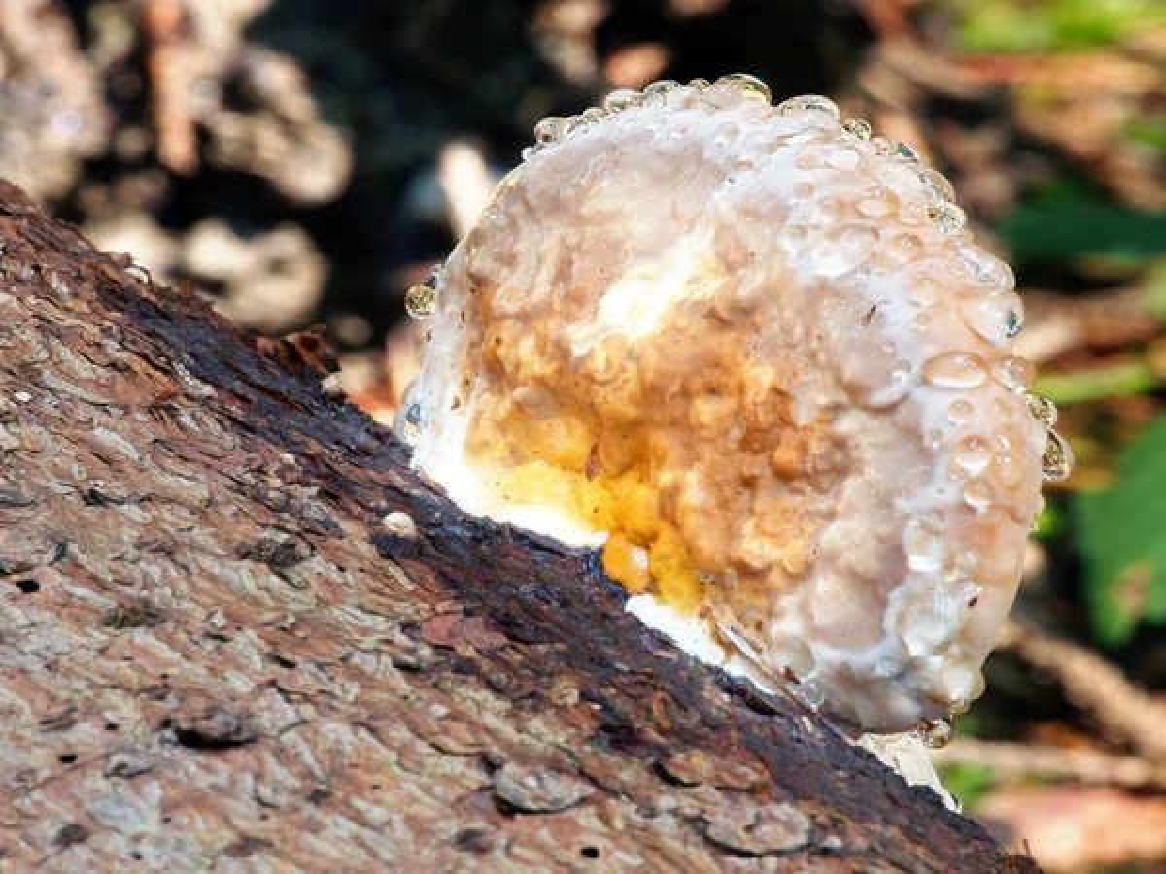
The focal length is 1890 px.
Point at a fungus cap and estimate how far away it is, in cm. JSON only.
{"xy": [747, 391], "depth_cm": 16.5}
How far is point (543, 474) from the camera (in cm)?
18.3
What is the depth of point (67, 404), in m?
0.171
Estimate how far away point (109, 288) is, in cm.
18.8
